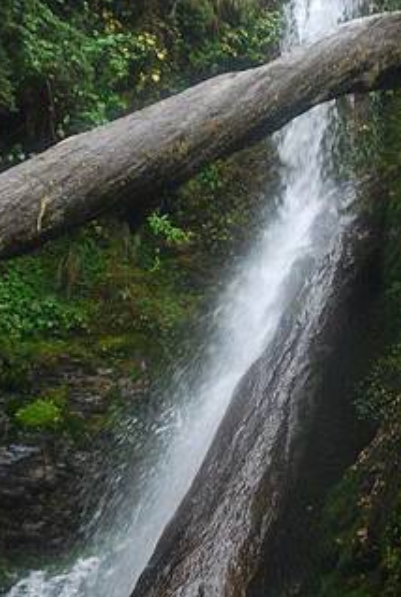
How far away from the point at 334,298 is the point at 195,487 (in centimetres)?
228

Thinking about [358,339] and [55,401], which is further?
[55,401]

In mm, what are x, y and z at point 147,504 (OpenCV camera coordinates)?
(-480, 1860, 8323)

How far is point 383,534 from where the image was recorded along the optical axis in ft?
18.3

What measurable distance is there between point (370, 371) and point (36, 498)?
137 inches

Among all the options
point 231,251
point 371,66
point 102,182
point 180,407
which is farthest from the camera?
point 231,251

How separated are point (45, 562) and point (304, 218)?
4830 mm

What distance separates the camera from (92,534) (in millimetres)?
8500

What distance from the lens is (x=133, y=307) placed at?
1038cm

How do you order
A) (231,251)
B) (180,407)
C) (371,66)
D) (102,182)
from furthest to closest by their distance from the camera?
(231,251), (180,407), (371,66), (102,182)

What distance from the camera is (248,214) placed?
11.1 m

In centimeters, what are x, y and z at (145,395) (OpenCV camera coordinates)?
(-57, 101, 960)

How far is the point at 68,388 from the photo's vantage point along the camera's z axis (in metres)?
9.60

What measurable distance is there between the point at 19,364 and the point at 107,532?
7.06ft

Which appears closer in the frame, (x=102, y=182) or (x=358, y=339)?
(x=102, y=182)

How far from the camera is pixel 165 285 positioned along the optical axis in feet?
35.2

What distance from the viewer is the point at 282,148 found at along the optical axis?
11539 millimetres

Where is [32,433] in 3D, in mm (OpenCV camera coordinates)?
(-1649, 1334, 9204)

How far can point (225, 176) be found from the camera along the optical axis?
11.5 meters

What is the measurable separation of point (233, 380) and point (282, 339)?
120 cm

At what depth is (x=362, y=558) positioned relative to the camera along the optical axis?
5780 mm

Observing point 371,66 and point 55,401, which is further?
point 55,401

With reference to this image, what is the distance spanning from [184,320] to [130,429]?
155cm
